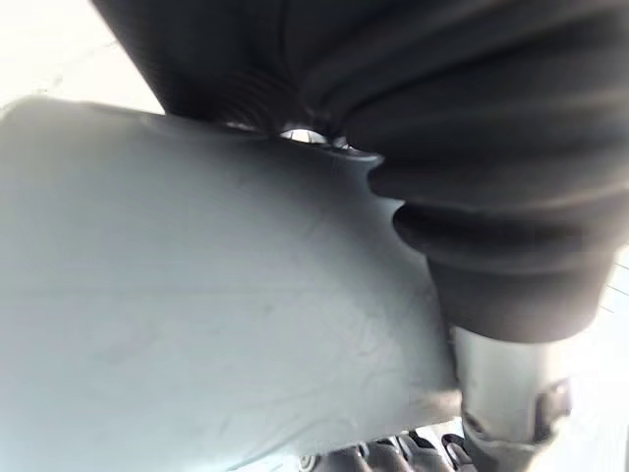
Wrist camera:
1. Estimate how far from the lens the surface at (x=177, y=88) is.
A. 32 millimeters
B. 47 millimeters
C. 98 millimeters
D. 68 millimeters
D
2. i need the depth for the surface at (x=362, y=322)
A. 42 millimeters
B. 122 millimeters
C. 72 millimeters
D. 206 millimeters
C
3. Next: the surface at (x=463, y=424) or the surface at (x=2, y=280), which is closer to the camera?
A. the surface at (x=2, y=280)
B. the surface at (x=463, y=424)
A
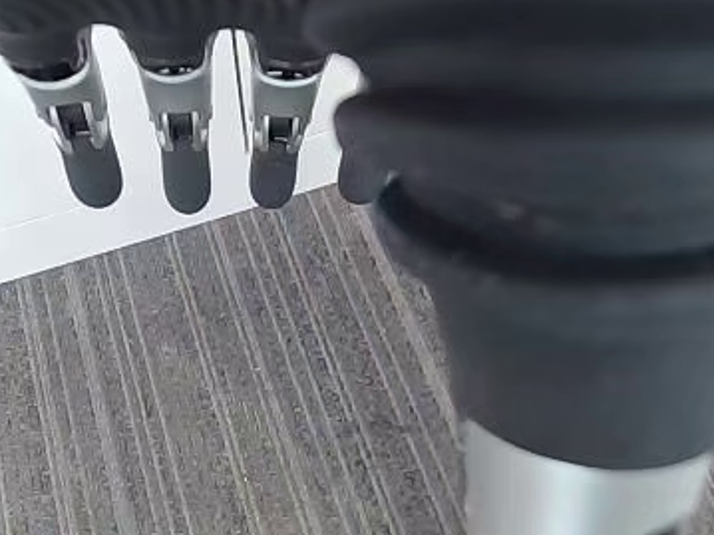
4. Estimate how far from the lens the surface at (x=140, y=530) is.
A. 711 millimeters
B. 453 millimeters
B
5. i need the depth for the surface at (x=263, y=353)
A. 1102 millimeters
B. 520 millimeters
B
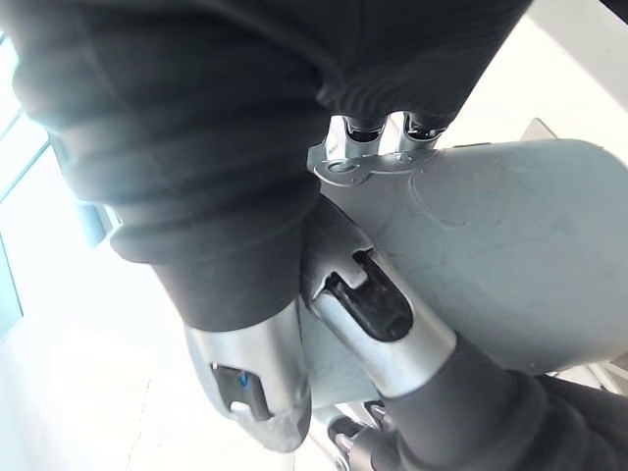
6. Estimate how far from the lens the surface at (x=592, y=337) is.
A. 30 millimeters
B. 91 millimeters
C. 158 millimeters
D. 53 millimeters
B
7. i need the depth for the surface at (x=265, y=79)
A. 82 millimeters
B. 254 millimeters
C. 46 millimeters
D. 144 millimeters
C
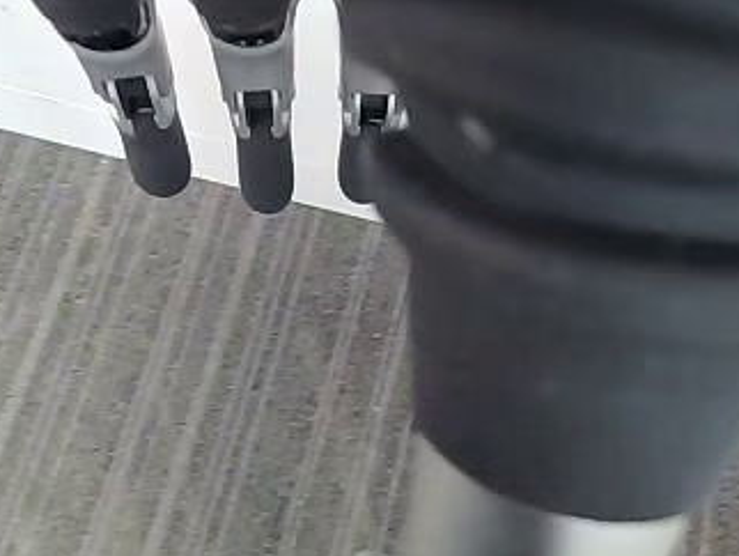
8. Estimate how far from the lens the surface at (x=384, y=479) is.
A. 1329 millimeters
B. 548 millimeters
C. 853 millimeters
D. 2070 millimeters
B
9. i need the depth for the surface at (x=322, y=506)
A. 1121 millimeters
B. 259 millimeters
C. 125 millimeters
D. 539 millimeters
D
